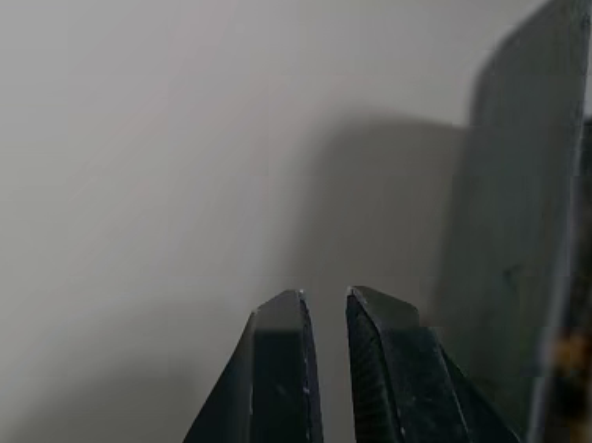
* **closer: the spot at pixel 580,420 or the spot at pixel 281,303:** The spot at pixel 281,303
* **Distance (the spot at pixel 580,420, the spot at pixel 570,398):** 0.5 centimeters
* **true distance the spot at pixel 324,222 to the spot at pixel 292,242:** 1.0 centimeters
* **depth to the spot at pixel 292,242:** 14.8 centimeters
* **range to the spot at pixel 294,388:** 6.9 centimeters
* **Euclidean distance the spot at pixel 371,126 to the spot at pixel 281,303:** 8.9 centimeters
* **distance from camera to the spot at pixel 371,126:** 16.7 centimeters
